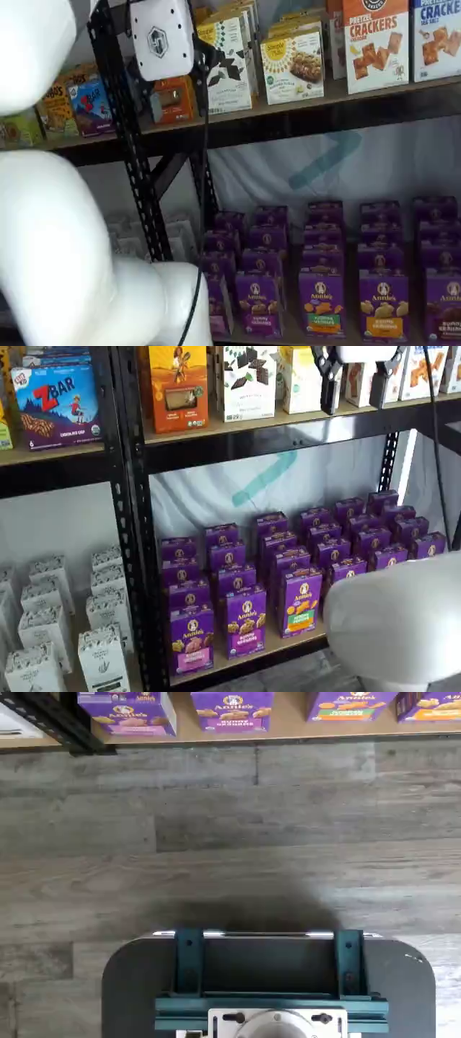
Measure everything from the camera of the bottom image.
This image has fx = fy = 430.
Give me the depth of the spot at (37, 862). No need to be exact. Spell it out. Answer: one hundred centimetres
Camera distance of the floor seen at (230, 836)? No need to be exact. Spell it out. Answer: ninety-nine centimetres
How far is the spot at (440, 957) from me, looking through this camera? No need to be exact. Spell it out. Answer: ninety-seven centimetres
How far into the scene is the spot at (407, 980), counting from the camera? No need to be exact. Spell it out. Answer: sixty-six centimetres
